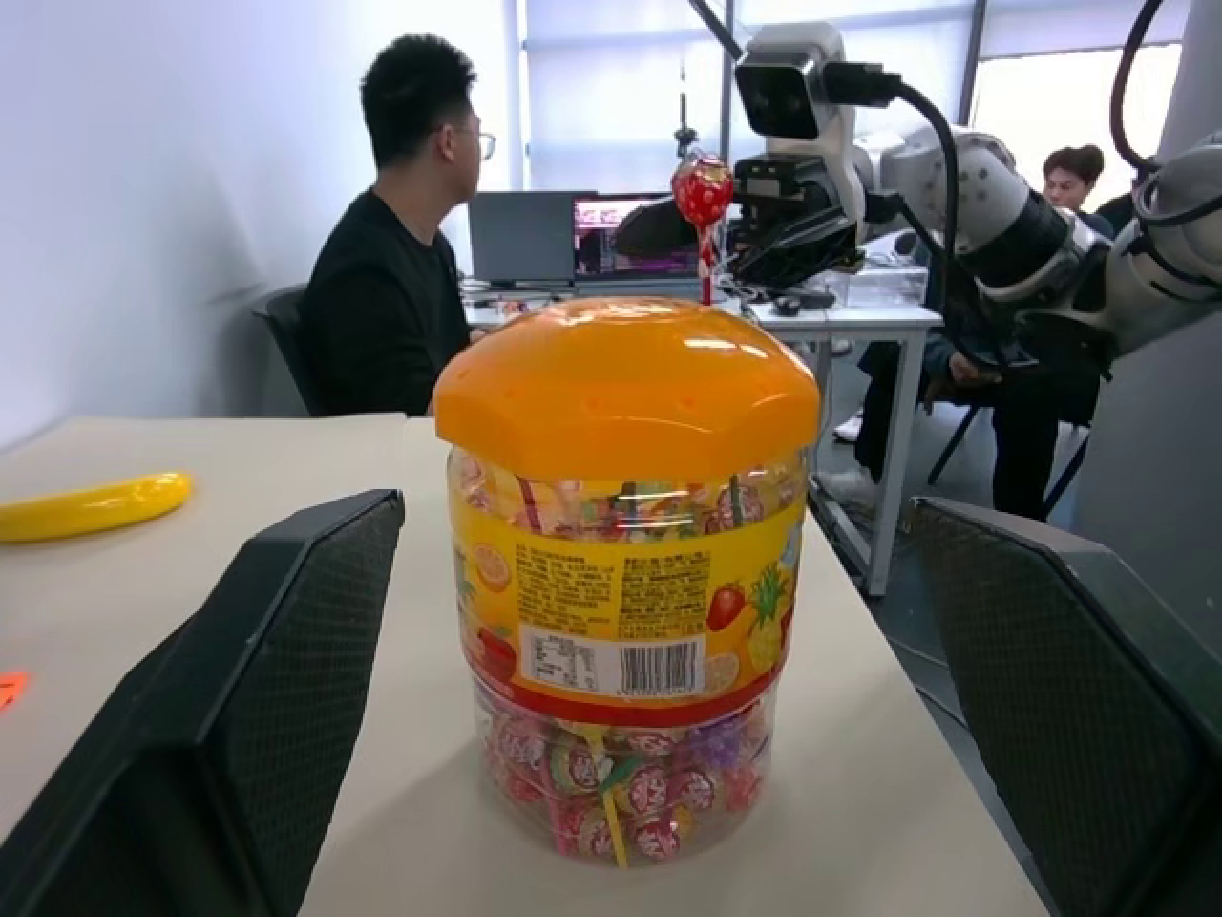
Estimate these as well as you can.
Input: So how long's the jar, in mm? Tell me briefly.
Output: Looks like 208 mm.
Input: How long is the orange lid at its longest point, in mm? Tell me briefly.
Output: close to 124 mm
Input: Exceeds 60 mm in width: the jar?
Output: Yes
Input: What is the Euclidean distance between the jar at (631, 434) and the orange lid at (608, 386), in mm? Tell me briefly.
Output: 16 mm
